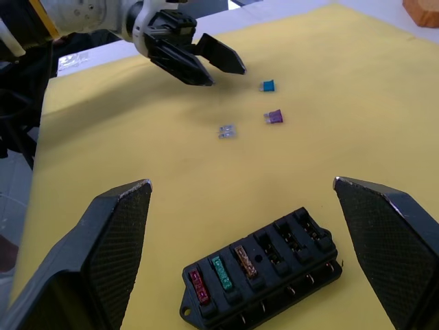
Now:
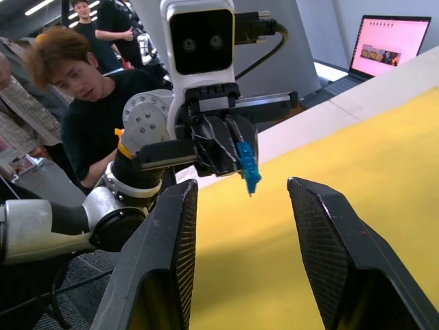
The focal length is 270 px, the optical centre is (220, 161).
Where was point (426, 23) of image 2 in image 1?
out of view
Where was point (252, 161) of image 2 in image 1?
moved
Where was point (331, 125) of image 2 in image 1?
[242, 26]
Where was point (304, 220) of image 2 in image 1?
on the gripper
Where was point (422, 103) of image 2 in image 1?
[323, 17]
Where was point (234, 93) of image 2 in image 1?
moved
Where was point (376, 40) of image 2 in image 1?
out of view
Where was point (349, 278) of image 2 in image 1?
on the gripper
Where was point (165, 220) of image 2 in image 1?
on the gripper
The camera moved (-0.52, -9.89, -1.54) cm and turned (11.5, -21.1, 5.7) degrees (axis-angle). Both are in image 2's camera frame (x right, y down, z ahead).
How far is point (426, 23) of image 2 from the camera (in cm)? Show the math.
Match in image 1: out of view, so can't triangulate
Depth by eye: about 84.8 cm
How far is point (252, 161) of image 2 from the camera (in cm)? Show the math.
Match in image 1: it moved, so can't triangulate
Depth by eye: about 11.1 cm
